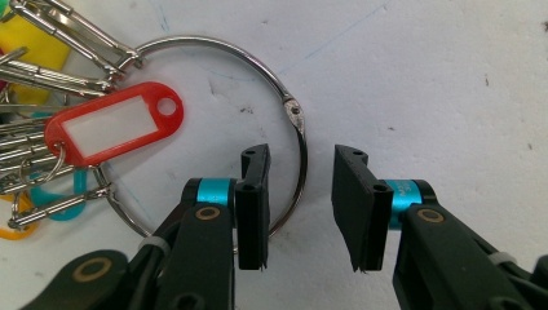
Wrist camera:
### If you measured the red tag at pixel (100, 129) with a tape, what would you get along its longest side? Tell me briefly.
Somewhere around 48 millimeters.

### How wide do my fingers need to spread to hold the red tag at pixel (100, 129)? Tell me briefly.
Around 21 millimeters, I'd say.

